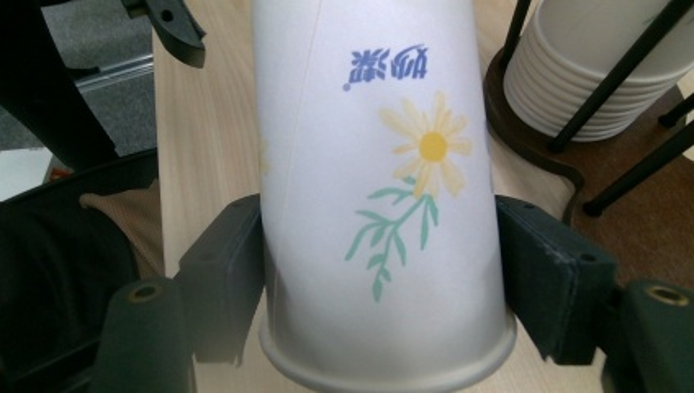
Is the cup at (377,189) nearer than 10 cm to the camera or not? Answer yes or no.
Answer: Yes
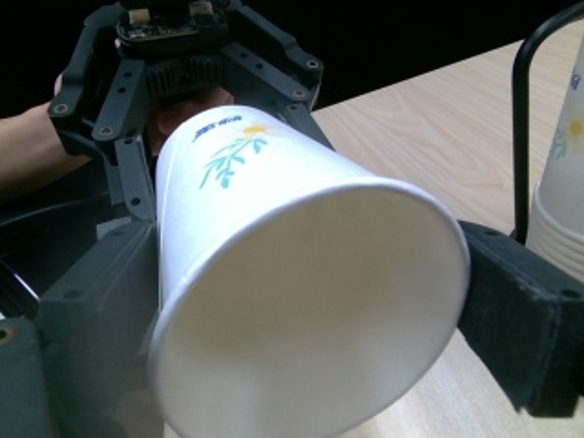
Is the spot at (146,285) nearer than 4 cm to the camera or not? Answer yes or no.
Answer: No
